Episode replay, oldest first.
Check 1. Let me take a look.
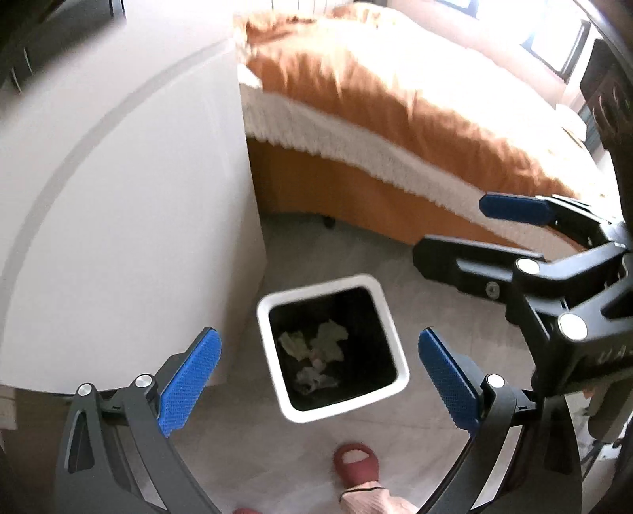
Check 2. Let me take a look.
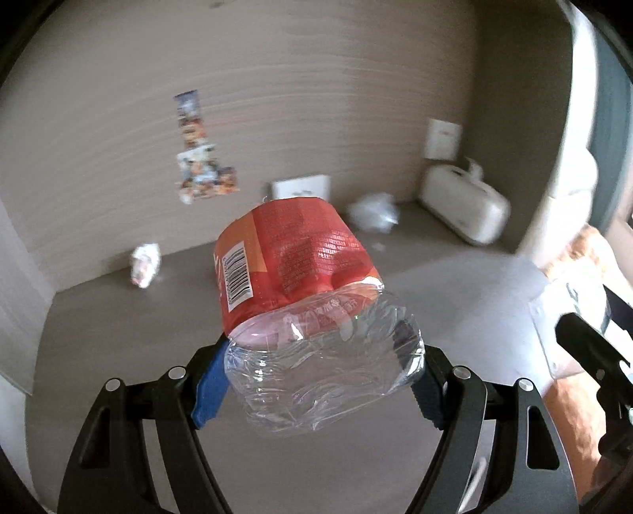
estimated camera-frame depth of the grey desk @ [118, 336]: 24 cm
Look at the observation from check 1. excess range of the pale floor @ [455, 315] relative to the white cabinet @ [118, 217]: 58 cm
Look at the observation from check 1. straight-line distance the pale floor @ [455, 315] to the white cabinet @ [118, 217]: 86 cm
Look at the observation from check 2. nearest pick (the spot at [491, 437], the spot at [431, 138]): the spot at [491, 437]
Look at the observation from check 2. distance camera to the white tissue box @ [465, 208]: 37 cm
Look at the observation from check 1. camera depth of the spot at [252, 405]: 56 cm
